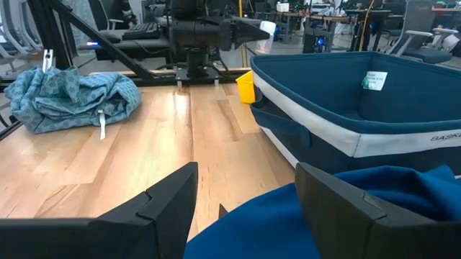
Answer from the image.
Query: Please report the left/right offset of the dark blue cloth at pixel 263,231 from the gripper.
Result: right: 1.0 cm
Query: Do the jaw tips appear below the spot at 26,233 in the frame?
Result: no
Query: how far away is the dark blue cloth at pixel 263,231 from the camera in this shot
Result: 13.6 cm
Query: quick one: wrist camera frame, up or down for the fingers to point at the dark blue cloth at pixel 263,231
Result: down
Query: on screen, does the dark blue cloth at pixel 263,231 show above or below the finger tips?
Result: below
